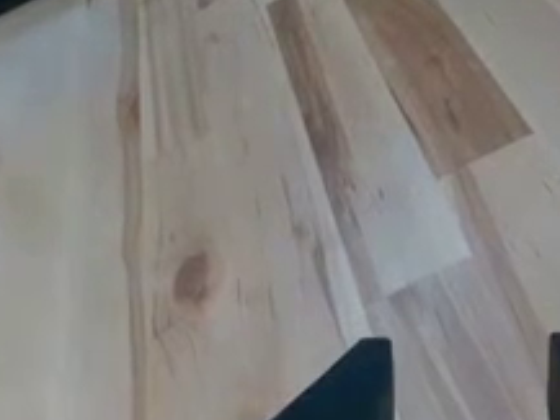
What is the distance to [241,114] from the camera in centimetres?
44.4

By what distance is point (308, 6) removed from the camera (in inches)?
19.75

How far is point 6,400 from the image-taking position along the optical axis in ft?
1.17

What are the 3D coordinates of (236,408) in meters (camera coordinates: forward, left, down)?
(0.295, 0.014, 0.070)

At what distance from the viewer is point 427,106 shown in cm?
37.4

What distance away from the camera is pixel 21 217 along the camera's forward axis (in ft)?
1.53

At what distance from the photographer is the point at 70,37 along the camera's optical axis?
2.079ft

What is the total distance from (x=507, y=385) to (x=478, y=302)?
0.121 ft

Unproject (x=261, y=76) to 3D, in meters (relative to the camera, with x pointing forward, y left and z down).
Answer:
(0.464, 0.008, -0.073)

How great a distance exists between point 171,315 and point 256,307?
0.133 feet

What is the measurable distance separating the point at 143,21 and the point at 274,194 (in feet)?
0.86

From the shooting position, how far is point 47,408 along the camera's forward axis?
343 mm

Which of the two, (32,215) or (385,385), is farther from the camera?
(32,215)

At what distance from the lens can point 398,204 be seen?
33.5 cm

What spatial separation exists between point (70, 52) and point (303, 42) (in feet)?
0.70

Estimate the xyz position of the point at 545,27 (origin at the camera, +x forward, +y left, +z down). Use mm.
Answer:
(378, -124, -85)

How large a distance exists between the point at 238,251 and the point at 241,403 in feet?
0.27

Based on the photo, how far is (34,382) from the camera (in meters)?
0.36

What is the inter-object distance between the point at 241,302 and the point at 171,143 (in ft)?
0.47
